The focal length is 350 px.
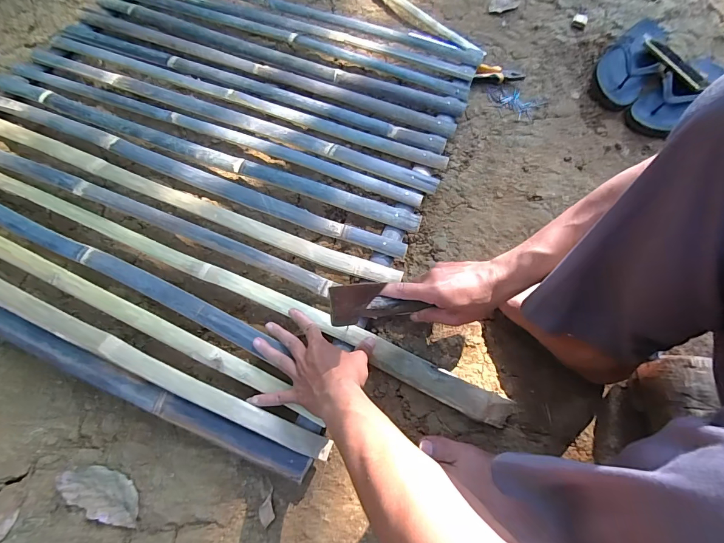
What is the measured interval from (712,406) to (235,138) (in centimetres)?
80.4

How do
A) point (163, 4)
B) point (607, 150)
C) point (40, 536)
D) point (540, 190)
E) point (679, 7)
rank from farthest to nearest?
point (679, 7), point (163, 4), point (607, 150), point (540, 190), point (40, 536)

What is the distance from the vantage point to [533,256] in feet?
1.390

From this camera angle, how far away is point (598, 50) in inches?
32.79

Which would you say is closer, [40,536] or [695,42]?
[40,536]

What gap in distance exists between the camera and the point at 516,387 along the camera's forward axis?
0.541 metres

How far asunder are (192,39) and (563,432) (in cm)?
104.2

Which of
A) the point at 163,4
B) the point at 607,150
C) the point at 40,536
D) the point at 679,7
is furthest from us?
the point at 679,7

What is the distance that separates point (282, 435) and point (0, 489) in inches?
16.01

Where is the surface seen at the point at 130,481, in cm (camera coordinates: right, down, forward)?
(-32.0, 28.8, 48.4)

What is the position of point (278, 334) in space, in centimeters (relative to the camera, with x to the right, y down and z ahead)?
(-12.3, 9.2, 51.6)

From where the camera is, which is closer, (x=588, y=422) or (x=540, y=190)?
(x=588, y=422)

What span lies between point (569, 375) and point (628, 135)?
21.80 inches

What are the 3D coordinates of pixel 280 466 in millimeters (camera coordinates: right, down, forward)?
(-107, 252, 462)

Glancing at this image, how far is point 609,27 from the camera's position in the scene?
2.836 feet

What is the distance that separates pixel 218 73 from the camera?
734mm

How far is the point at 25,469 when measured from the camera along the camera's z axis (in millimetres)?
493

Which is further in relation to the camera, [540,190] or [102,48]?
[102,48]

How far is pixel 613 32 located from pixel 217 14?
947 mm

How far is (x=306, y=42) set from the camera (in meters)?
0.782

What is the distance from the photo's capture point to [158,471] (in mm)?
487

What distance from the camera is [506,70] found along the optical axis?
0.795 metres

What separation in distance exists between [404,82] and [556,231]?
50.3cm
